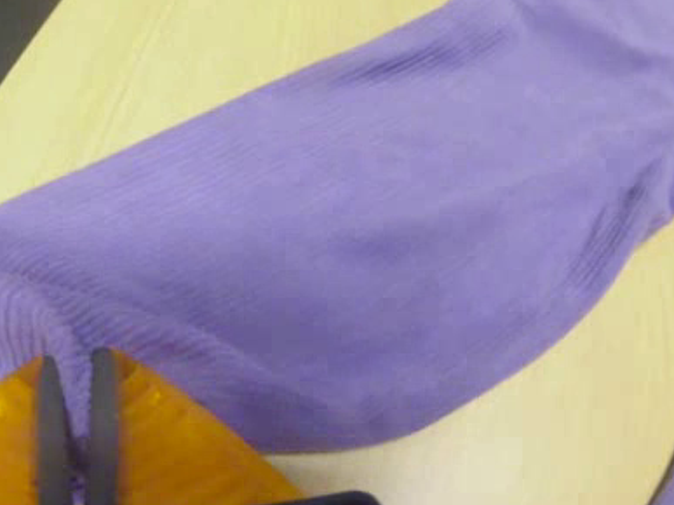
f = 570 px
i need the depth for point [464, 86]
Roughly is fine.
9 inches
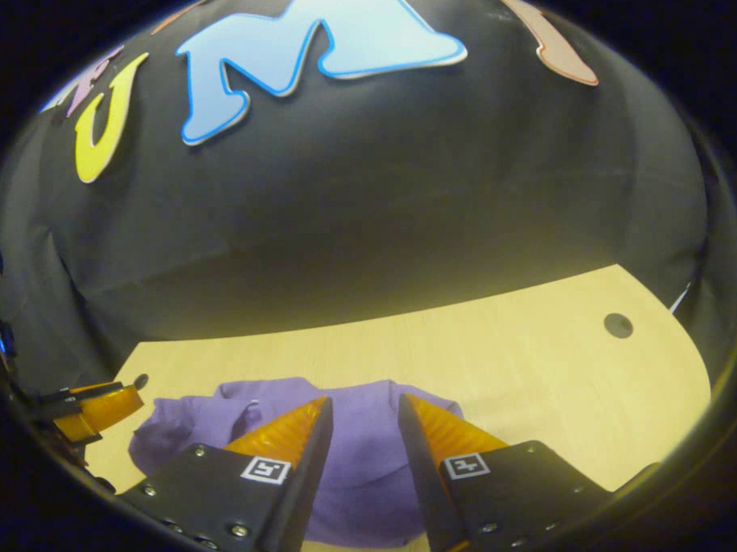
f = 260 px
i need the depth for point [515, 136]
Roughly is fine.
9 inches
